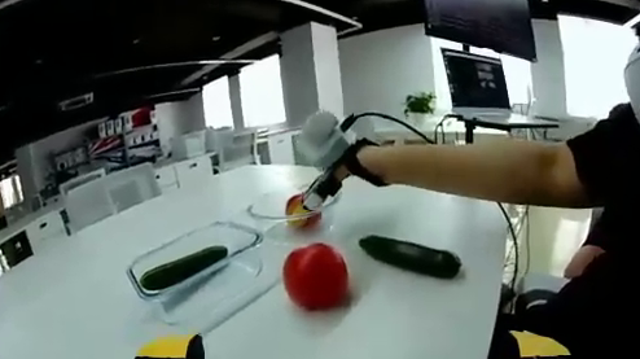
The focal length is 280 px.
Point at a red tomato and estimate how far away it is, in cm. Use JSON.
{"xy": [315, 276], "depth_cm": 28.2}
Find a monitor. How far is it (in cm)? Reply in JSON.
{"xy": [474, 8], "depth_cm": 70.2}
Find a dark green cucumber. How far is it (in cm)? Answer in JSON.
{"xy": [404, 254], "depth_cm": 35.3}
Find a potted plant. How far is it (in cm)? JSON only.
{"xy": [419, 108], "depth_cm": 271.7}
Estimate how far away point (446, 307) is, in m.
0.277
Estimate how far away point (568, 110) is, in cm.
319.3
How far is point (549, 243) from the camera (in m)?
1.683
